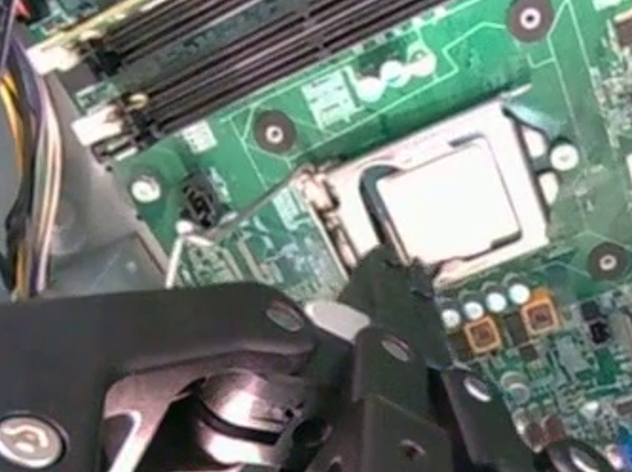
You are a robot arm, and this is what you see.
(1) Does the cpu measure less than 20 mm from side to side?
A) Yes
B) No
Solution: B
